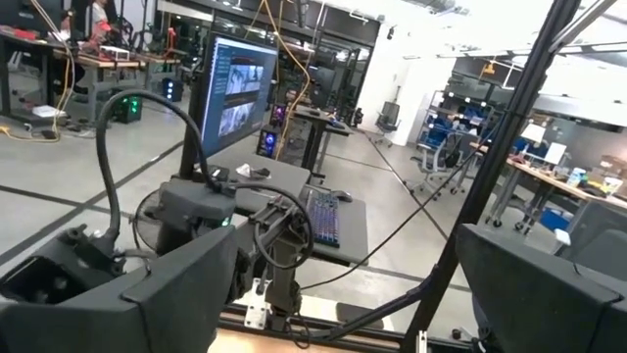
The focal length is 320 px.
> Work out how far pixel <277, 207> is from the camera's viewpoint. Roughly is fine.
Maybe 0.5 metres.
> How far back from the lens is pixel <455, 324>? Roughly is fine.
2.4 metres or so.
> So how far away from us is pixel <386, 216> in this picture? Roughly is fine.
About 4.0 metres.
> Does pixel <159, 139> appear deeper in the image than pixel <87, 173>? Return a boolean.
True
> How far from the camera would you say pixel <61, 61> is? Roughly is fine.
That's 3.8 metres.
